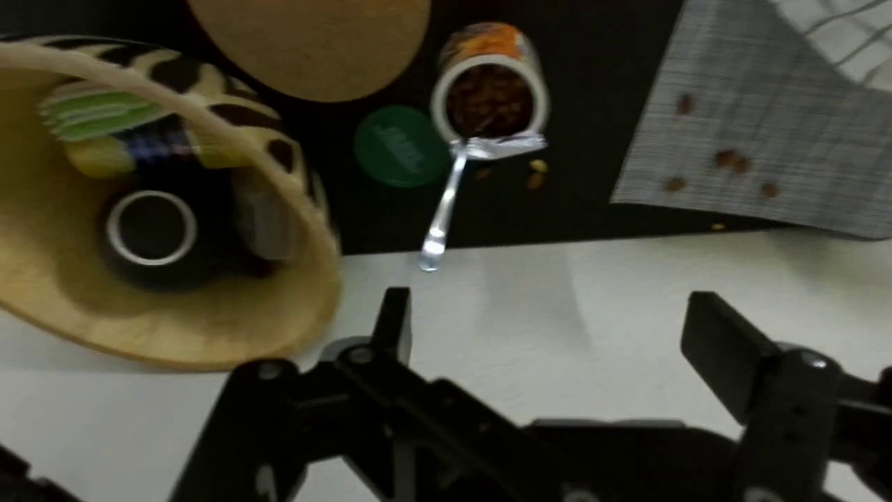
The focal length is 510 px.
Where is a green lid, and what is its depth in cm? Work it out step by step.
Pixel: (401, 147)
Edges: (373, 112), (423, 184)
Span in the image = √((423 - 373)² + (184 - 112)²) = 88 px
Actual span ≈ 8.4 cm
Distance = focal length × actual span / span in the image = 510 × 8.4 / 88 = 48.7 cm
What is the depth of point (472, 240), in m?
0.56
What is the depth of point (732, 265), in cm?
51.8
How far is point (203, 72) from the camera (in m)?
0.34
